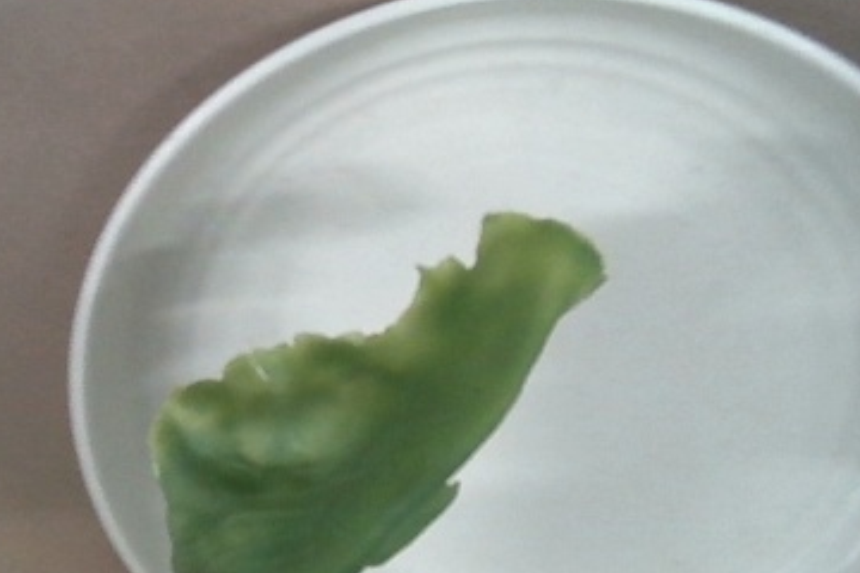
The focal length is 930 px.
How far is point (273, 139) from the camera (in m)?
0.19
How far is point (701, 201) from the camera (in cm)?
18.9
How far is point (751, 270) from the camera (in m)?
0.19
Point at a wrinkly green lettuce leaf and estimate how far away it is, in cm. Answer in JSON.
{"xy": [304, 461], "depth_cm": 11.6}
